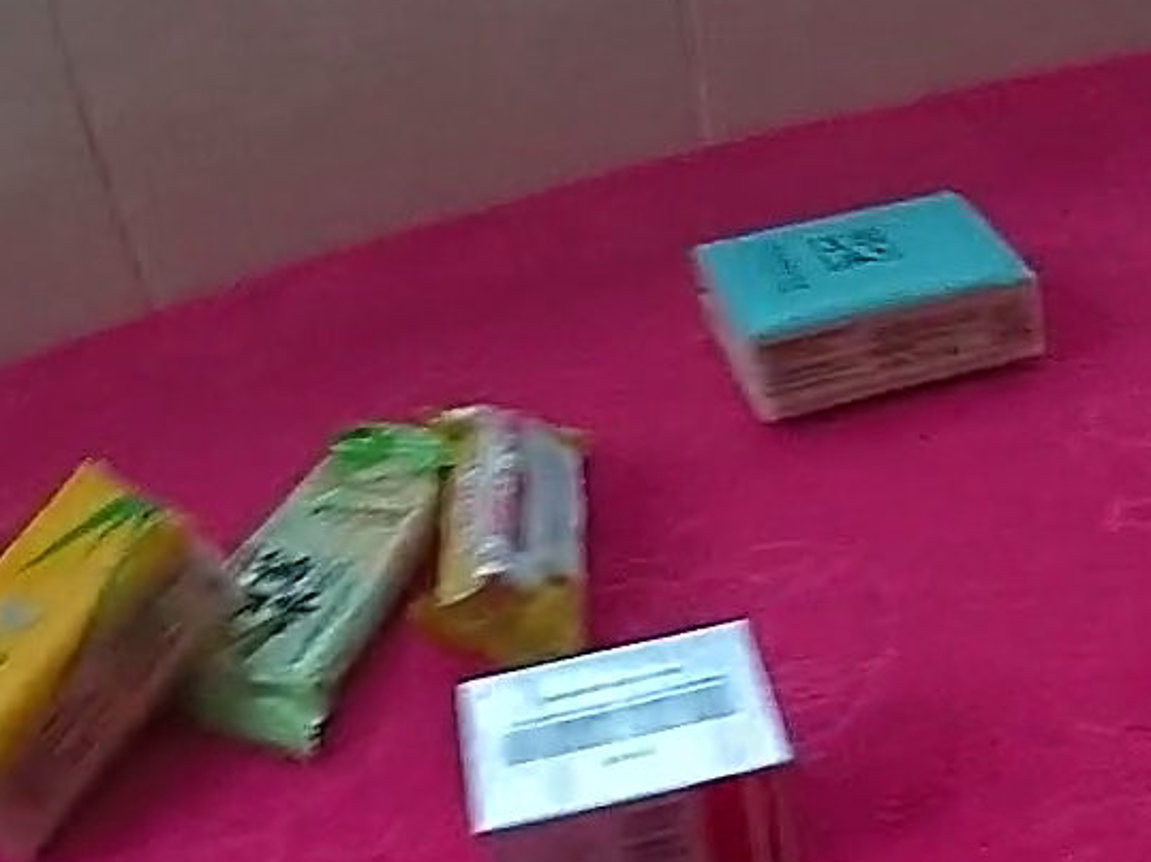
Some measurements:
### Facing the lens head-on, would the teal box at 876,306 be off to your right or left?
(a) right
(b) left
(b)

### Suppose a robot drags the teal box at 876,306 a little to the left. Relative to the image, is that away from the centre or toward the centre?
(a) toward the centre
(b) away from the centre
(a)

